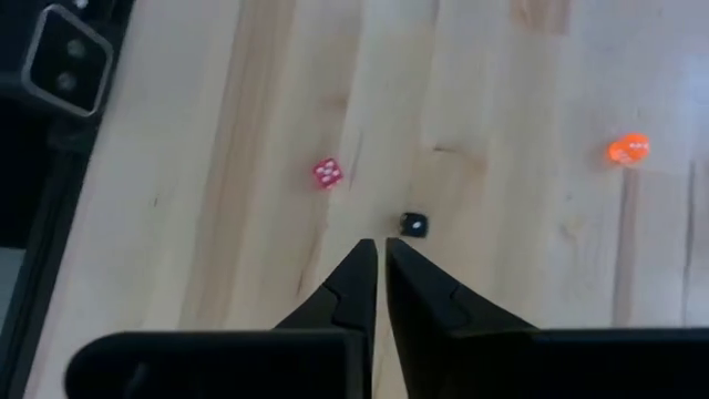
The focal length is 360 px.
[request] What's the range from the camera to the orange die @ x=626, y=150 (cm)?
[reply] 21 cm.
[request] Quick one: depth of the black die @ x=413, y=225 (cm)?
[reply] 20 cm.
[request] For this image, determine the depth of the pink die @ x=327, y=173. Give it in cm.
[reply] 20 cm.
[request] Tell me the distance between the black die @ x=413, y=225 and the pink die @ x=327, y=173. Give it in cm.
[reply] 6 cm.
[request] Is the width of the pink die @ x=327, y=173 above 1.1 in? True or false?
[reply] False.
